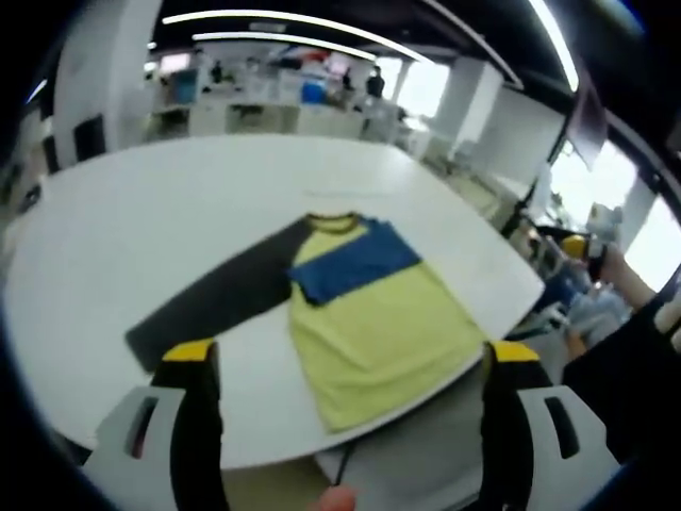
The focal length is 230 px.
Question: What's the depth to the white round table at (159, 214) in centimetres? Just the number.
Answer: 40.5

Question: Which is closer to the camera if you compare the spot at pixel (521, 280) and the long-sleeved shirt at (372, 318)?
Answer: long-sleeved shirt at (372, 318)

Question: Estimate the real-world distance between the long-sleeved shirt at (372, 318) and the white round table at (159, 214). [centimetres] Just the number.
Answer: 54.8

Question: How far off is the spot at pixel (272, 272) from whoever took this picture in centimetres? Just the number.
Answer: 39.3

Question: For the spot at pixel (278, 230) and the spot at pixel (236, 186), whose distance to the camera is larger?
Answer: spot at pixel (236, 186)

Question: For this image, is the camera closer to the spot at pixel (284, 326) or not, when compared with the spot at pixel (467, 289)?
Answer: Yep.

